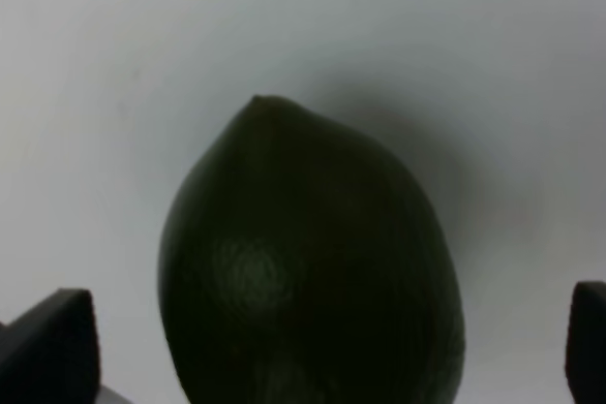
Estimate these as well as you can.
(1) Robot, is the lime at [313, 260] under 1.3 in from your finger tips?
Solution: Yes.
